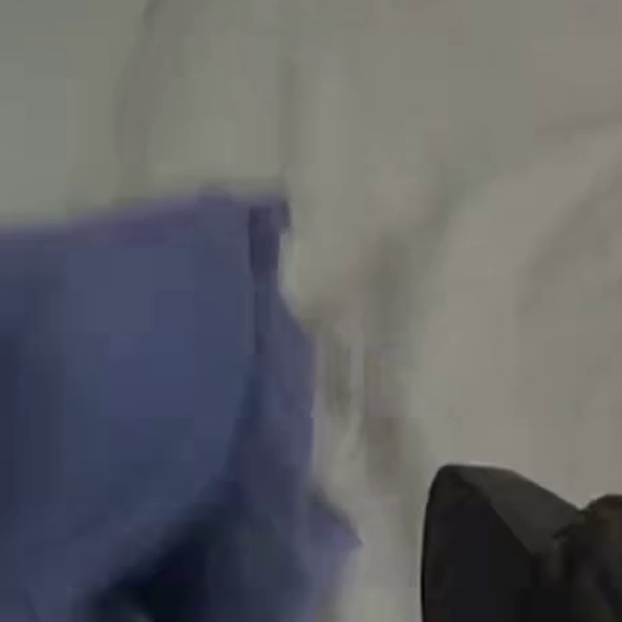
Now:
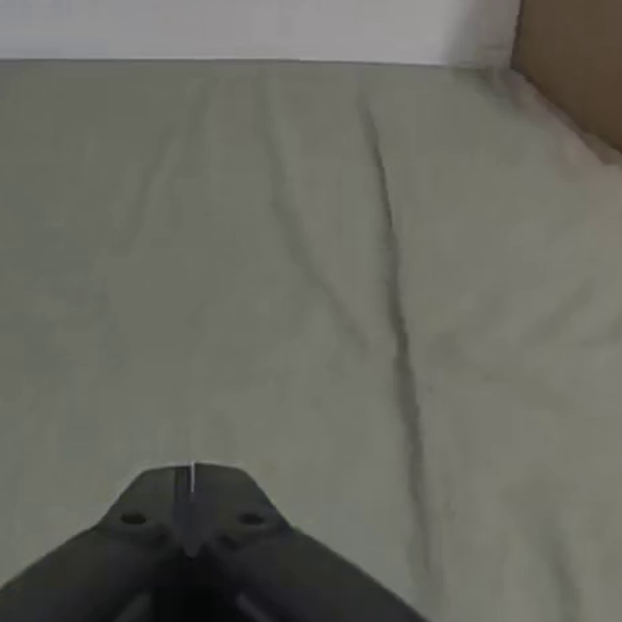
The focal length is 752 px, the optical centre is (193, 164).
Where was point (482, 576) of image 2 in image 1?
[186, 113]
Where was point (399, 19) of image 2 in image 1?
out of view
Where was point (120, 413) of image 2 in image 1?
out of view
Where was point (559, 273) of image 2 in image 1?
out of view
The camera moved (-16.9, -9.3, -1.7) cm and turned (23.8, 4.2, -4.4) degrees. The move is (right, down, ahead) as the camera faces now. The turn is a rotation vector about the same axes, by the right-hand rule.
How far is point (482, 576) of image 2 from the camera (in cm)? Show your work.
Same point in image 1: (186, 113)
Lens distortion: too large to triangulate
Depth ≈ 31.2 cm
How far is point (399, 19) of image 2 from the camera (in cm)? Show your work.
Same point in image 1: out of view, so can't triangulate
Depth ≈ 108.8 cm
